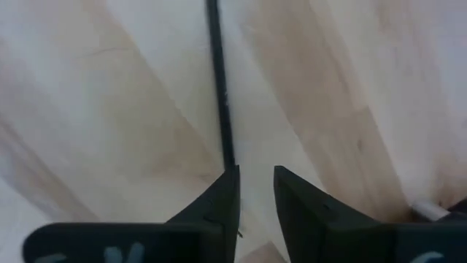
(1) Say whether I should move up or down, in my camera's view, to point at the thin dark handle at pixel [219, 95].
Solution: up
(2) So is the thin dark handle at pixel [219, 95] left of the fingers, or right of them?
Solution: left
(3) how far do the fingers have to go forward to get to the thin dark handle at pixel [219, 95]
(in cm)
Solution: approx. 1.9 centimeters
